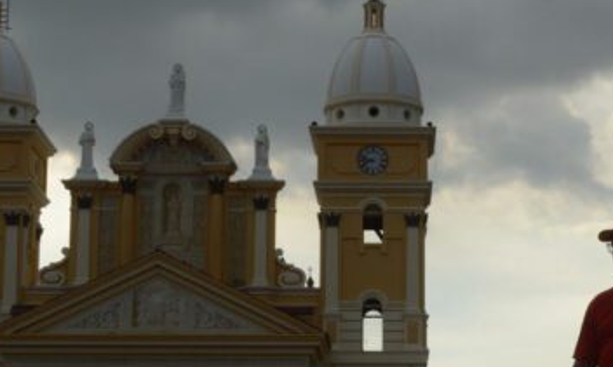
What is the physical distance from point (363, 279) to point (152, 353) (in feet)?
22.1

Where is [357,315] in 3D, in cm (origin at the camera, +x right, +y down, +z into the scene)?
(141, 364, 5391)

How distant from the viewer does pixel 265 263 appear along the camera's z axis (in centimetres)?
5435

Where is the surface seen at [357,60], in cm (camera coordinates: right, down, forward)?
(147, -355, 5628)

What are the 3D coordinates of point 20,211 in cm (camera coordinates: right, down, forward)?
(-800, 78, 5526)

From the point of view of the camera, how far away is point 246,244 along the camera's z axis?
182 feet

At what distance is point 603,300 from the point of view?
7078 mm

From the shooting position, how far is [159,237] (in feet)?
182

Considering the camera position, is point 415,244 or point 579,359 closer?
point 579,359

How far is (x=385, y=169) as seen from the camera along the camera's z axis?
54.8 meters

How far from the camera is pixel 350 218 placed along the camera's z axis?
54.4 m

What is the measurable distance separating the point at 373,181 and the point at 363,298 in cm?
327

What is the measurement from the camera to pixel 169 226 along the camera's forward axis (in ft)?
183

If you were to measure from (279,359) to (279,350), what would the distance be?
0.33 meters

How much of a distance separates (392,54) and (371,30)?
1.83 metres

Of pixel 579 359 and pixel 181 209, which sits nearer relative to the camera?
pixel 579 359

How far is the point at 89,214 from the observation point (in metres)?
55.7

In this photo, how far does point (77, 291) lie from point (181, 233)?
17.4 feet

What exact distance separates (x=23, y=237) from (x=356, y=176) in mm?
9441

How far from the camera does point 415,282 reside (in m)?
53.9
